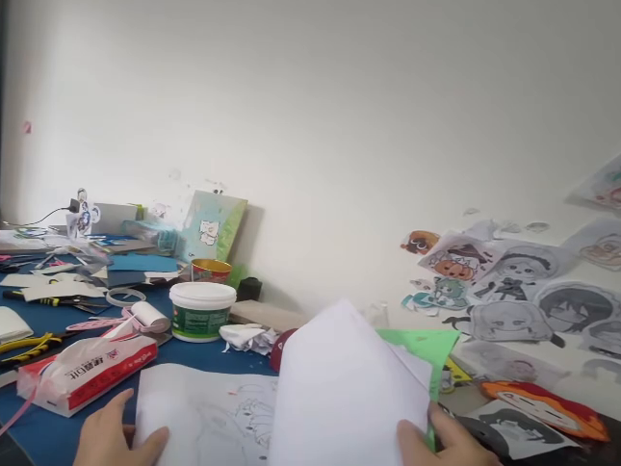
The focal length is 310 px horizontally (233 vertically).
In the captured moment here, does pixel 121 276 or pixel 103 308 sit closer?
pixel 103 308

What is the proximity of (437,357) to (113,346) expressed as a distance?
0.407 meters

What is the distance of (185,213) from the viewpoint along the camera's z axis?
0.973 m

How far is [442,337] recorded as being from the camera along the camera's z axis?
1.311 feet

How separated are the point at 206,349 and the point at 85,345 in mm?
223

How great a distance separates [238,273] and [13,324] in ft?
1.794

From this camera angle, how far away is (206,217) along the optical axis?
3.001 feet

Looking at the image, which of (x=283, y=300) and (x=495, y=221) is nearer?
(x=495, y=221)

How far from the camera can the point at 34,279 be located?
0.589 meters

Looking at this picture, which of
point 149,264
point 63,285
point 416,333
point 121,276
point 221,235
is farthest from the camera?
point 221,235

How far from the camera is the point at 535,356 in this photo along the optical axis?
0.653m

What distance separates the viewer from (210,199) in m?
0.917

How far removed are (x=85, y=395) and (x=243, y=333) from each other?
0.860 ft

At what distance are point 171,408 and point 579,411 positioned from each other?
660mm

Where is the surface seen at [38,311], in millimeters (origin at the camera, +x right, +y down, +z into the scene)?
(-521, 199, 480)

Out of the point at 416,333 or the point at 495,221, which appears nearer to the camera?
the point at 416,333

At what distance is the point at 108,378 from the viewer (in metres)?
0.338

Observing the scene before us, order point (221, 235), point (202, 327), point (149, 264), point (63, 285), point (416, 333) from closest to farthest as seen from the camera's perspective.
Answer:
point (416, 333) → point (202, 327) → point (63, 285) → point (149, 264) → point (221, 235)

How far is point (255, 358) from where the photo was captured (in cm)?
51.1

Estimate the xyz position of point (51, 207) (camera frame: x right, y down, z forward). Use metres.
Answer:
(-1.320, -0.190, 1.353)

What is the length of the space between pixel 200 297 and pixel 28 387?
291 mm

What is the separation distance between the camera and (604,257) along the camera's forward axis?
626 mm

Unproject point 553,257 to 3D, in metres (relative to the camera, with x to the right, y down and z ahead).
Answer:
(0.414, 0.063, 0.642)
